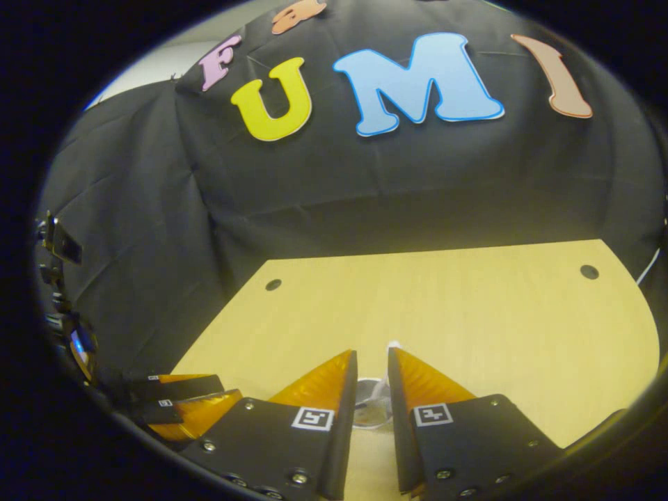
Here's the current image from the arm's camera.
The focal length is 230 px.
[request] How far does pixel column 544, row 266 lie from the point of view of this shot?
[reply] 14.4 inches
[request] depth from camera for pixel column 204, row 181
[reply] 34.7 inches
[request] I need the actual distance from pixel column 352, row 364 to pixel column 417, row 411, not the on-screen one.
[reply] 2.6 inches
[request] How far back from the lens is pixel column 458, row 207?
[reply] 20.6 inches
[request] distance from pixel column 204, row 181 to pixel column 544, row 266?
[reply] 49.4 inches
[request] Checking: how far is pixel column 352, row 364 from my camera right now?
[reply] 4.9 inches
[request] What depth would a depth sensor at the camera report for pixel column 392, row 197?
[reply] 24.0 inches
